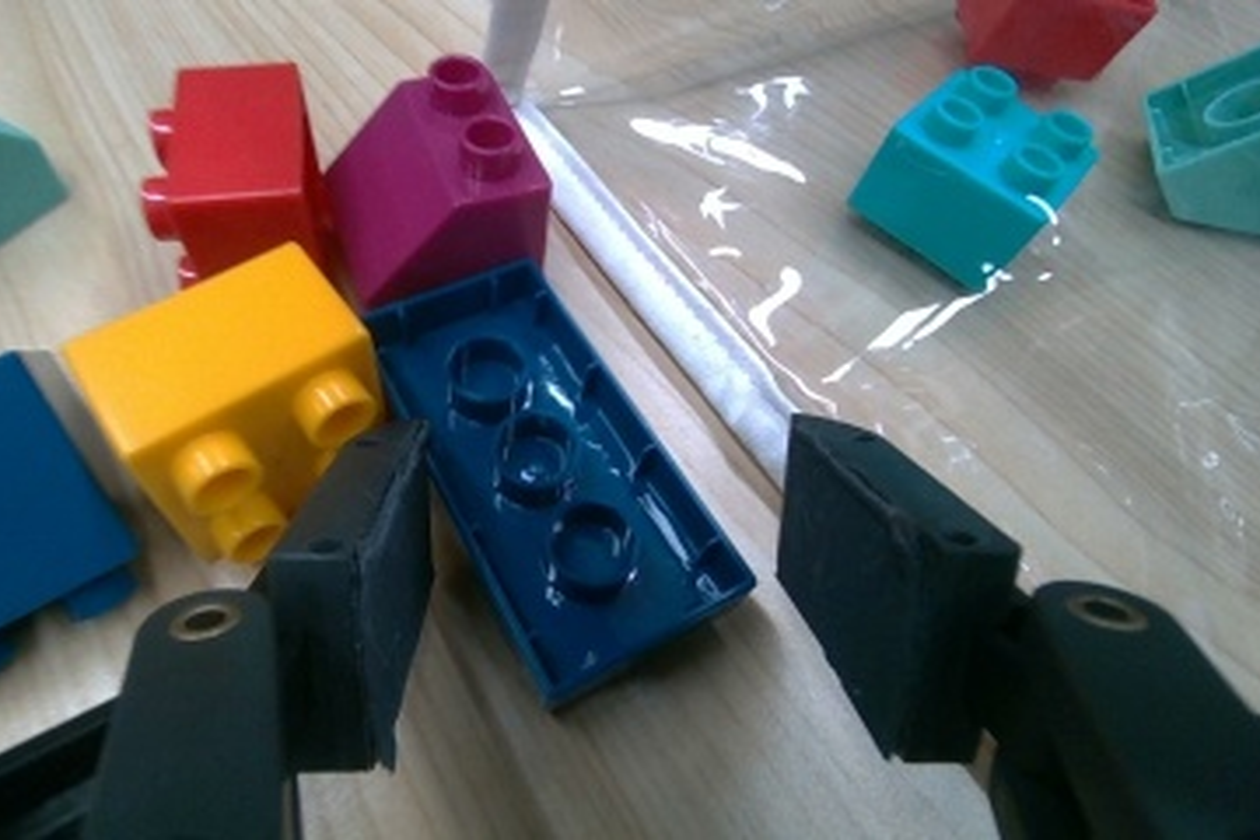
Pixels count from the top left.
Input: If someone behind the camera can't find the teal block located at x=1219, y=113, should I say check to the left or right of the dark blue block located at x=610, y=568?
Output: right
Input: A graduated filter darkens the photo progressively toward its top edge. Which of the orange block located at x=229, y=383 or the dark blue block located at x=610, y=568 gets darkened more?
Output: the orange block
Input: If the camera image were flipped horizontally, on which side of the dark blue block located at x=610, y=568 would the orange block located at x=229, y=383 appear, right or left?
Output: right
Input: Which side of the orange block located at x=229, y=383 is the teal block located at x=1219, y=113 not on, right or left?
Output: left
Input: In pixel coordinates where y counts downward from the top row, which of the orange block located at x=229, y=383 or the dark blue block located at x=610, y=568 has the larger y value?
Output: the dark blue block
